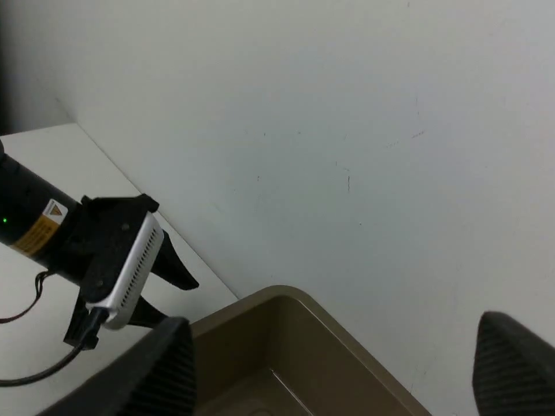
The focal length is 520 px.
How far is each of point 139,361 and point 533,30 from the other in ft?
0.968

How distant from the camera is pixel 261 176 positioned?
52.5 cm

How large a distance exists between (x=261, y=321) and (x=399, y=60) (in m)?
0.278

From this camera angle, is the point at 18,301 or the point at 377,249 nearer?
the point at 377,249

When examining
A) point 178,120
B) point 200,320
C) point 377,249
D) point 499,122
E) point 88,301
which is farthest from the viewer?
point 178,120

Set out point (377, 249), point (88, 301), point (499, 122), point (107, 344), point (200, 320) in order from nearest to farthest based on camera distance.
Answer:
point (499, 122) → point (88, 301) → point (377, 249) → point (200, 320) → point (107, 344)

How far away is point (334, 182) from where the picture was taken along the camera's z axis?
450mm

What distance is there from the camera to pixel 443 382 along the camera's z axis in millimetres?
420

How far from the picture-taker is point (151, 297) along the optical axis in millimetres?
592

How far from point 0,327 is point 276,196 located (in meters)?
0.293

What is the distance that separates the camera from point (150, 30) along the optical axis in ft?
1.970

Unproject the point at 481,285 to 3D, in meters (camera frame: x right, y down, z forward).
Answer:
(0.146, 0.056, 0.367)

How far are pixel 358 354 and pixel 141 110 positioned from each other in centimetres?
40.2

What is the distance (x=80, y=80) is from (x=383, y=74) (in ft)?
1.757

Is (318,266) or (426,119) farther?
(318,266)

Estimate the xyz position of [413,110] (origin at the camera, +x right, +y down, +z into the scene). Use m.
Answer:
(0.097, -0.070, 0.371)

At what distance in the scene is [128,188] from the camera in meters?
0.729

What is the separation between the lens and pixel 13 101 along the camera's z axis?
100.9cm

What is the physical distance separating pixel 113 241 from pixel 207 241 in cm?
25.4

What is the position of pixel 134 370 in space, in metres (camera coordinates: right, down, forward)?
(-0.024, 0.028, 0.092)

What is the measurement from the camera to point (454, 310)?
39.2cm

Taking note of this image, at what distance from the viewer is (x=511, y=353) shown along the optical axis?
0.313 ft

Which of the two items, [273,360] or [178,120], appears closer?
[273,360]
